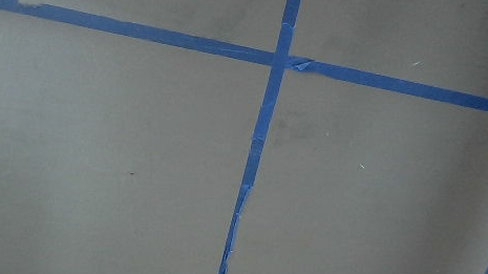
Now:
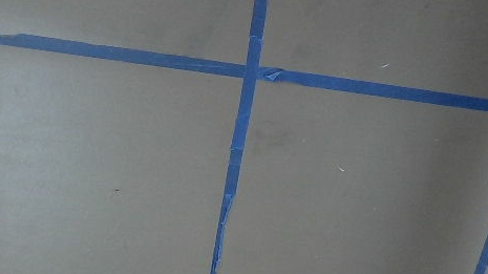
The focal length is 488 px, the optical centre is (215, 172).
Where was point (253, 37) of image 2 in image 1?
[285, 24]
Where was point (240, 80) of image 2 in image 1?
[268, 68]
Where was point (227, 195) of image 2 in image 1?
[244, 186]
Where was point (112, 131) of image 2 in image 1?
[132, 113]
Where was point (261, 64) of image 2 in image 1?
[291, 53]
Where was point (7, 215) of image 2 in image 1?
[16, 193]
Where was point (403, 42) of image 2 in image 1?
[436, 40]
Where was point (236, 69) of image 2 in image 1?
[265, 57]
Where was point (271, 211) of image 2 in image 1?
[287, 204]
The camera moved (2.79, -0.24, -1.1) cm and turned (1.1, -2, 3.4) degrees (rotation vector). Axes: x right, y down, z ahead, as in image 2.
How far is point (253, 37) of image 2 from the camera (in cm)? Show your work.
In image 1: (285, 24)
Lens distortion: small
With the camera's turn undone = (285, 24) rotated by (-1.1, 2, -3.4) degrees = (293, 29)
Disparity in x = 293 - 253 = 40 px
Pixels from centre = 293 - 215 = 78 px
Depth = (focal length · move right - pixels from centre · move ahead) / disparity = (488 · 2.79 - 78 · (-1.1)) / 40 = (1361.52 - (-85.8)) / 40 = 1447.32 / 40 = 36.2 cm
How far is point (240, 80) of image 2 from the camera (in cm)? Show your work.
In image 1: (268, 68)
Lens distortion: small
With the camera's turn undone = (268, 68) rotated by (-1.1, 2, -3.4) degrees = (279, 74)
Disparity in x = 279 - 240 = 39 px
Pixels from centre = 279 - 215 = 64 px
Depth = (focal length · move right - pixels from centre · move ahead) / disparity = (488 · 2.79 - 64 · (-1.1)) / 39 = (1361.52 - (-70.4)) / 39 = 1431.92 / 39 = 36.7 cm
